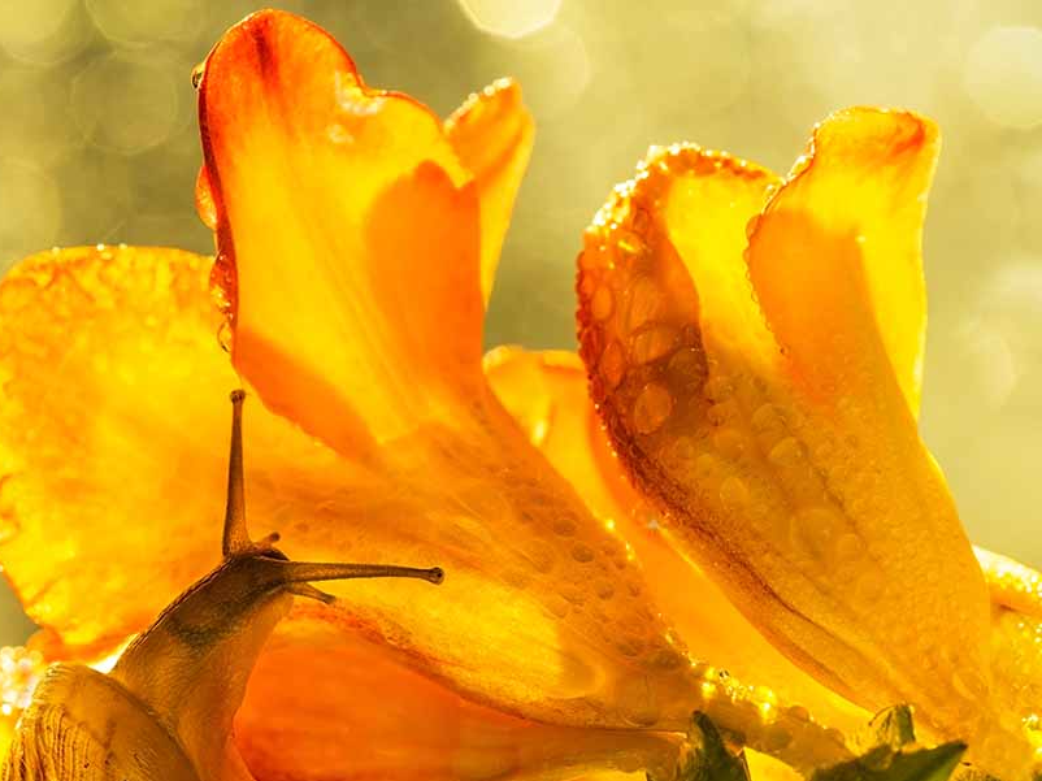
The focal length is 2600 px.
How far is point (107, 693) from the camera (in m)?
0.108
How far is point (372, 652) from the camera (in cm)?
12.4
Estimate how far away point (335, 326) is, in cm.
11.8
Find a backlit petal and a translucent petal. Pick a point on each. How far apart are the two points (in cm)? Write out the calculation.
Backlit petal: pixel (152, 506), depth ≈ 12.5 cm
Translucent petal: pixel (784, 458), depth ≈ 12.0 cm
Gap in the image plane ≈ 2.9 cm
Depth gap = 12.5 - 12.0 = 0.5 cm
Straight-line distance = √(gap in the image plane² + depth gap²) = √(2.9² + 0.5²) = 2.9 cm
